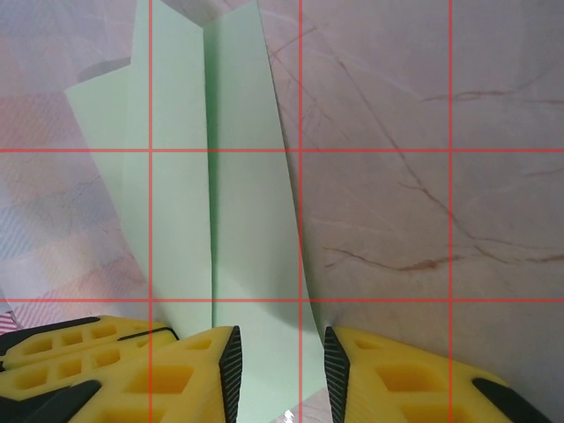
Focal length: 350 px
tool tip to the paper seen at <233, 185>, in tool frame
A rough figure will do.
13 millimetres to the left, 38 millimetres up, 20 millimetres forward

